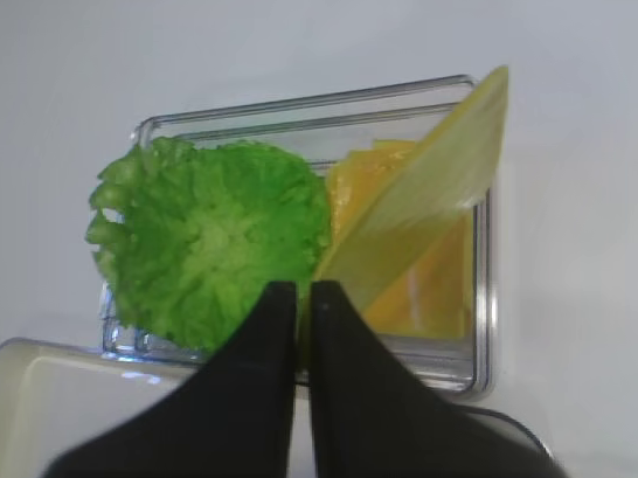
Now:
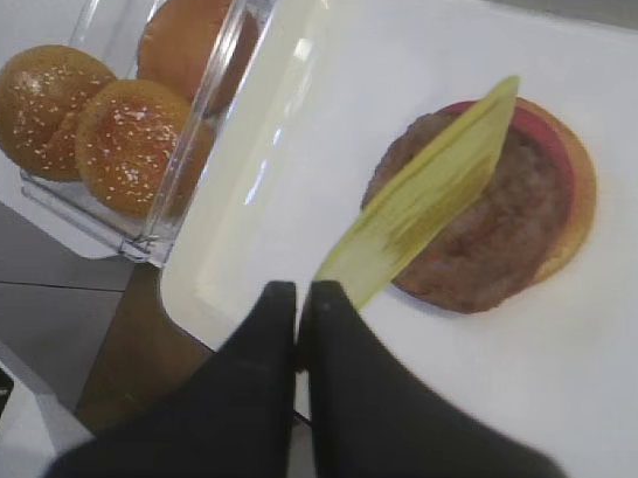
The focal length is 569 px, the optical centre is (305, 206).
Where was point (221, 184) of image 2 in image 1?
out of view
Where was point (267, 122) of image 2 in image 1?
out of view
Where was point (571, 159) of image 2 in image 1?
out of view
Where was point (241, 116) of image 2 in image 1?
out of view
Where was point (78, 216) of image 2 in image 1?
out of view
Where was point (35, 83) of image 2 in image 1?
out of view
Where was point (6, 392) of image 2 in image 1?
out of view
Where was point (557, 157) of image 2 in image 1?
out of view
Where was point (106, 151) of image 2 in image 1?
out of view
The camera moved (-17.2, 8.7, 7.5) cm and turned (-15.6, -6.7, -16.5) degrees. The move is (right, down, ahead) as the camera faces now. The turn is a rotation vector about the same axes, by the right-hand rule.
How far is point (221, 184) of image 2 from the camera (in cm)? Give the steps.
Same point in image 1: out of view, so can't triangulate
Depth by eye ~ 36.4 cm
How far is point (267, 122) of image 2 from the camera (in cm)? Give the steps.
Same point in image 1: out of view, so can't triangulate
Depth by eye ~ 36.9 cm
